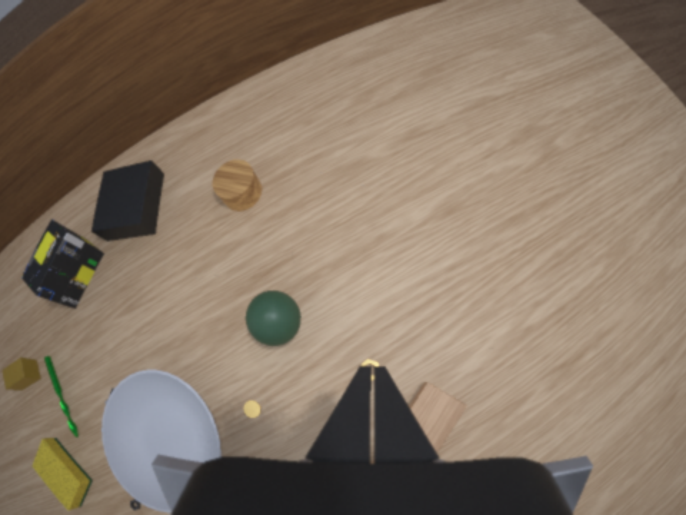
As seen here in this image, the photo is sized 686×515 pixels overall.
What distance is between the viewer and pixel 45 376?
42.4 cm

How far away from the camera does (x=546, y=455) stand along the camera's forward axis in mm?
334

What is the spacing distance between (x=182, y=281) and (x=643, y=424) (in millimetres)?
573

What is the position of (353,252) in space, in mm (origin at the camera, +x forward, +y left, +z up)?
(428, -12, 5)

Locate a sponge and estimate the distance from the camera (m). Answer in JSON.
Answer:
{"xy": [62, 474], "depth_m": 0.352}

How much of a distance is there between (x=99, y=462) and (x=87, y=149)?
50.9 centimetres

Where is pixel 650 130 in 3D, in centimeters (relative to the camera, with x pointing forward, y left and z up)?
(43.6, -46.1, 19.5)

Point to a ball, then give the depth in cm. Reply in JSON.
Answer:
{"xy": [273, 318], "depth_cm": 35.8}

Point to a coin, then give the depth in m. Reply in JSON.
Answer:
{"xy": [252, 409], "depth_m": 0.385}

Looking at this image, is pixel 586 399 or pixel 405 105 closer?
pixel 586 399

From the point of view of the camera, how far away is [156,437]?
38.3 cm

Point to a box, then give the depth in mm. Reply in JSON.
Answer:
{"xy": [129, 202], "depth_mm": 441}

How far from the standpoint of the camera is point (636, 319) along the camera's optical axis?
36.2 cm

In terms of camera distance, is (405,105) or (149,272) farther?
(405,105)

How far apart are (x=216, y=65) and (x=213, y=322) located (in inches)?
17.25

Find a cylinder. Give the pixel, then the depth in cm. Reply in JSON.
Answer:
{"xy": [237, 185], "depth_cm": 43.0}

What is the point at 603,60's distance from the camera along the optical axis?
48.4cm

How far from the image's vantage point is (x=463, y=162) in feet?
1.470

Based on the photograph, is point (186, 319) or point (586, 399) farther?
point (186, 319)

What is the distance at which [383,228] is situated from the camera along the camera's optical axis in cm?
43.3

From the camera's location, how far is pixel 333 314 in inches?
16.11

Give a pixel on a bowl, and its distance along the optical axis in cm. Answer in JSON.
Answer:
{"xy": [153, 429], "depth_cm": 38.6}

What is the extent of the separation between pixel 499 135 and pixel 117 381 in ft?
1.879
